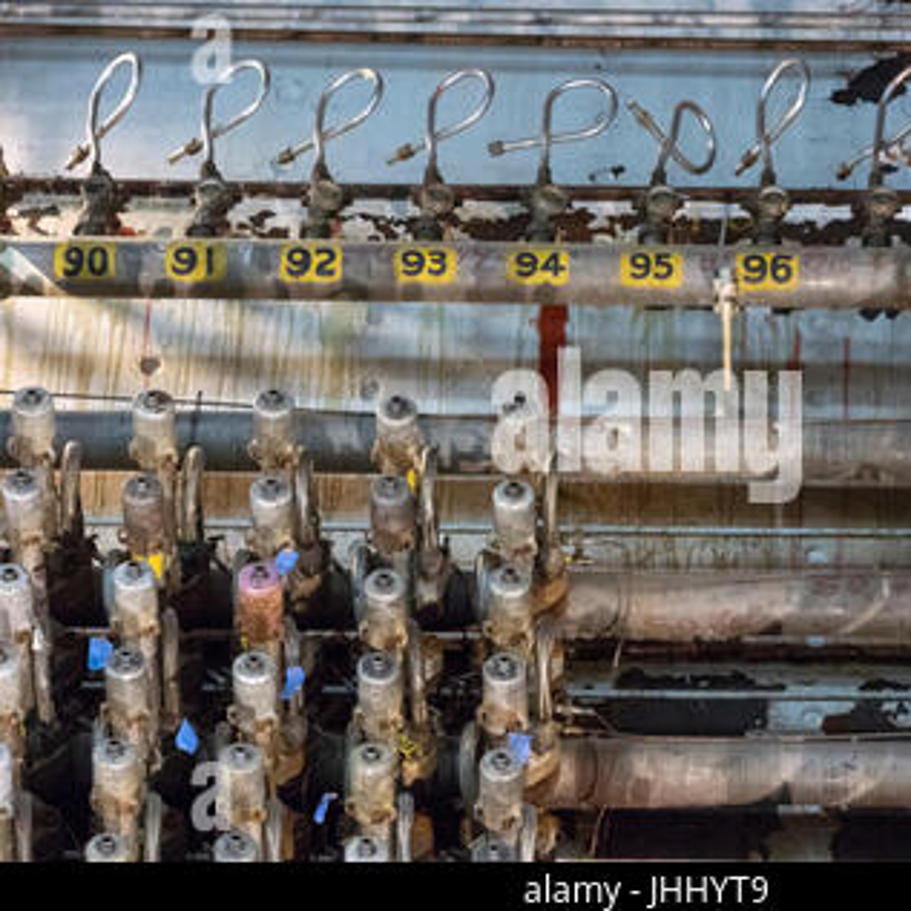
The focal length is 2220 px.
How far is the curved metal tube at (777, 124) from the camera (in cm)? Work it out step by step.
Opposite edges: (785, 58), (750, 169)
Physical size: about 33.5 cm
Size in pixels = sqrt((785 - 750)^2 + (169 - 58)^2) = 116 px
Distance from the camera = focal length * physical size / size in pixels = 2220 * 33.5 / 116 = 641.1 cm
